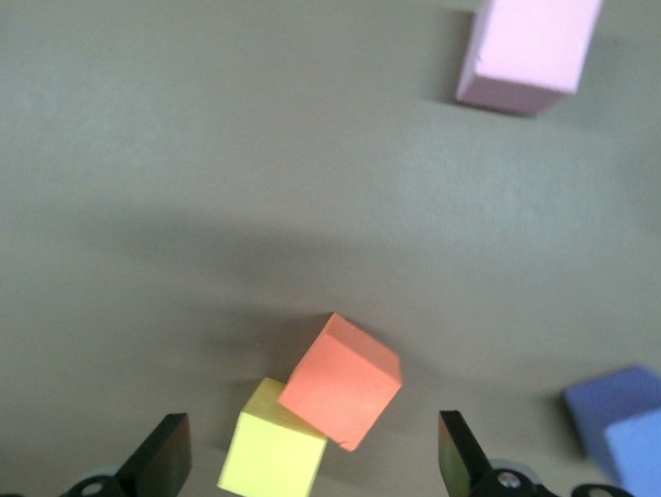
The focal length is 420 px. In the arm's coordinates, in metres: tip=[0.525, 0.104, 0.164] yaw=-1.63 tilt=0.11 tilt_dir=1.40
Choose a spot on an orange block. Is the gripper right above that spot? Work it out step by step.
Orange block: pixel (341, 380)
Going straight down, the gripper lands at: (344, 333)
Offset right in the picture ≈ 0.000 m
Offset up in the picture ≈ -0.028 m
Picture right, in the arm's axes = (cos(yaw), sin(yaw)) = (cos(-1.63), sin(-1.63)) = (-0.059, -0.998)
Picture up, in the arm's axes = (-sin(yaw), cos(yaw)) = (0.998, -0.059)
Move = offset right × picture right + offset up × picture up = 0.000 × (-0.059, -0.998) + (-0.028) × (0.998, -0.059) = (-0.028, 0.002) m
Target = tip + move = (0.525, 0.104) + (-0.028, 0.002) = (0.497, 0.106) m
Distance to move = √((-0.028)² + 0.002²) = 0.028 m
Lined up (within 0.02 m)? 0.028 ≥ 0.02, so no
